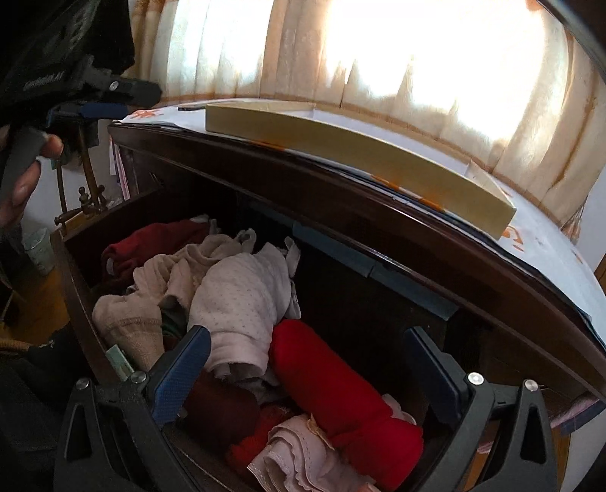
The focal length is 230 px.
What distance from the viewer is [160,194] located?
0.289 meters

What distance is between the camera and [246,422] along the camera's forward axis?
0.440 ft

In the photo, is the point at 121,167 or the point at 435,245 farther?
the point at 121,167

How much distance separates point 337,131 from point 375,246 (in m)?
0.079

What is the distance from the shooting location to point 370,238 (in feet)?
0.474

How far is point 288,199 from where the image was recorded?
164 millimetres

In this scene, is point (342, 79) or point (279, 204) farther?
point (342, 79)

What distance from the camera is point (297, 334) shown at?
0.574 feet

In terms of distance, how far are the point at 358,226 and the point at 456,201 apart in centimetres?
6.6

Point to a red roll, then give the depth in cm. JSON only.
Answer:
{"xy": [341, 382], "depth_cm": 14.9}

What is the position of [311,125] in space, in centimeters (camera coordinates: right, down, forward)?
(0.4, -9.0, 14.0)

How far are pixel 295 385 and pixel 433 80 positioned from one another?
0.682 meters

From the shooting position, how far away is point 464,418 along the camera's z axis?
4.6cm

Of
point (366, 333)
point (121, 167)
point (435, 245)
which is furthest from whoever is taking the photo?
point (121, 167)

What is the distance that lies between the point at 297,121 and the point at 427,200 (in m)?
0.102

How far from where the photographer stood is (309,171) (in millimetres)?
145

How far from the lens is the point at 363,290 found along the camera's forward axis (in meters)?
0.286

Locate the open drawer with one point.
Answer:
[76, 288]

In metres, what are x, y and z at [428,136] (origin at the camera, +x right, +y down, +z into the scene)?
(0.337, -0.333, 0.512)
